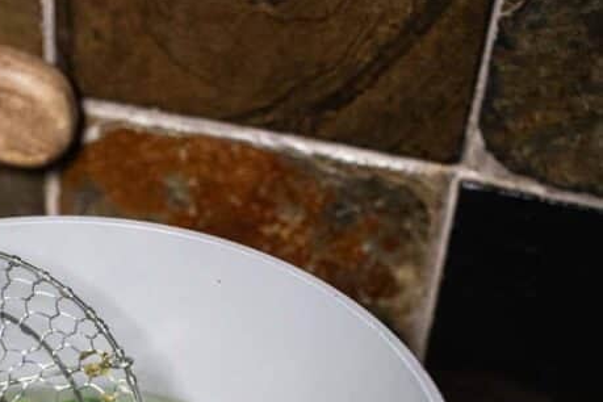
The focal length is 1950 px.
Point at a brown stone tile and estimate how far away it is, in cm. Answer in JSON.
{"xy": [273, 208], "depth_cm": 64.1}
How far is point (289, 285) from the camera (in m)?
0.567
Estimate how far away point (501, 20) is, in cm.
58.2
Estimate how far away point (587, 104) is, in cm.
58.6
